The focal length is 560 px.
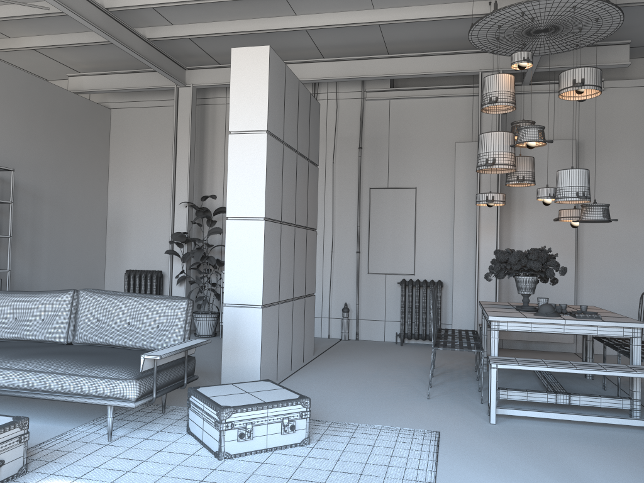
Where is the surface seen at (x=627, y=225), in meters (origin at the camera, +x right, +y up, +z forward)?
(4.27, 0.22, 7.79)

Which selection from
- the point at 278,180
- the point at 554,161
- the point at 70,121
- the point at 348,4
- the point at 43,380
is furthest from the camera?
the point at 70,121

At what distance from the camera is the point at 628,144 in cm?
782

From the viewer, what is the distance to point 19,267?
7759 mm

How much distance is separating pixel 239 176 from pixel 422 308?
3.92 meters

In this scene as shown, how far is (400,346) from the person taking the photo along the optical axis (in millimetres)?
8091

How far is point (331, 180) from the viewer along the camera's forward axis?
880 centimetres

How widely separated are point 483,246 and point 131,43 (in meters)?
5.40

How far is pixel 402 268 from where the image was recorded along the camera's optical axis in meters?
8.49

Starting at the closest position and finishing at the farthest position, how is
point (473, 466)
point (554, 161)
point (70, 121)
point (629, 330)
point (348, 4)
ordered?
point (473, 466) < point (629, 330) < point (348, 4) < point (554, 161) < point (70, 121)

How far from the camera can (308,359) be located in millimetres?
6866

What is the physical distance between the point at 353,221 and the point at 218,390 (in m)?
5.14

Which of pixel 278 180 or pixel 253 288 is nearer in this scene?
pixel 253 288

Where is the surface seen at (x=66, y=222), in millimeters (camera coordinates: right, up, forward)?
(-3978, 289, 8699)

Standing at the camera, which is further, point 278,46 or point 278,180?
point 278,46

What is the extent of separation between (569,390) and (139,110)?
7876 mm

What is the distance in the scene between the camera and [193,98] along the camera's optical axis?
8.67 meters

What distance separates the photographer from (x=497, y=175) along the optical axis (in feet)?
25.0

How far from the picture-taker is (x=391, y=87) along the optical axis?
28.9 feet

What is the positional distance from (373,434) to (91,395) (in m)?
1.95

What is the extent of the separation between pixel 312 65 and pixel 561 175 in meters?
4.42

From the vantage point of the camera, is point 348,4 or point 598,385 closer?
point 598,385

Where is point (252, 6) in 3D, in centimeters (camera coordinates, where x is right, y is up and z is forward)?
(-86, 289, 687)
